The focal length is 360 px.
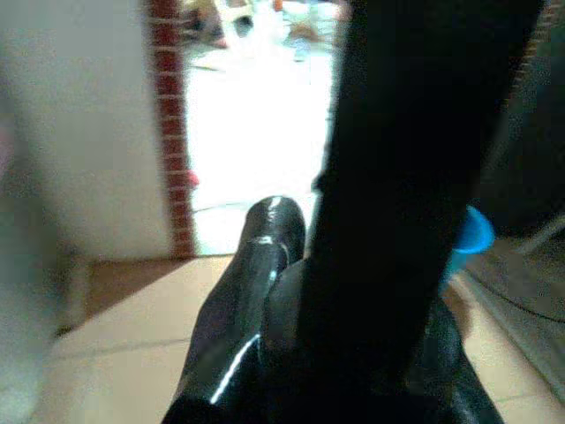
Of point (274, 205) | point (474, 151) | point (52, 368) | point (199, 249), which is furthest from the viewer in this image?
point (199, 249)

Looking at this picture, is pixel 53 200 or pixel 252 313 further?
pixel 53 200

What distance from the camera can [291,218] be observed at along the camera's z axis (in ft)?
0.297

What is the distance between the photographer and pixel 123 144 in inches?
33.51

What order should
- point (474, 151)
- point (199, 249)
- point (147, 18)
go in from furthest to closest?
1. point (199, 249)
2. point (147, 18)
3. point (474, 151)

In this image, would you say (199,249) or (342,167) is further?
(199,249)

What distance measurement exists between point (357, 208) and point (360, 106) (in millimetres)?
15

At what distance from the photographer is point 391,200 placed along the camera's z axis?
0.176 feet

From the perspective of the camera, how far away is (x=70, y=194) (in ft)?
2.975

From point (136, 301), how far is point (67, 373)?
0.219 metres

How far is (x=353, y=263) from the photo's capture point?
5.6cm

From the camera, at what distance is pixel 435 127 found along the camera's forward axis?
2.02 inches

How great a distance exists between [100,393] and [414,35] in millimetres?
979

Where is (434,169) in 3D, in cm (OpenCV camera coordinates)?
(2.2, -0.6, 5.2)

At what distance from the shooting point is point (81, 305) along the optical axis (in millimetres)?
916

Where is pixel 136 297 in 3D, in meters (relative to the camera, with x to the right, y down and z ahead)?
(-0.410, 0.239, 0.985)

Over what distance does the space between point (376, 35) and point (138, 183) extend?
0.954m

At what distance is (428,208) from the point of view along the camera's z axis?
5.3 cm

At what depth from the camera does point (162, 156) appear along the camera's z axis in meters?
0.885

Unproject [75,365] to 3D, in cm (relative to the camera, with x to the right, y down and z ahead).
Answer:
(-49.5, 36.5, 84.2)

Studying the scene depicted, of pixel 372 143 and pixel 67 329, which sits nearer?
pixel 372 143

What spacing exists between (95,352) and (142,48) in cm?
70.7

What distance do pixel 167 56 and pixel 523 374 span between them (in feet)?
3.823
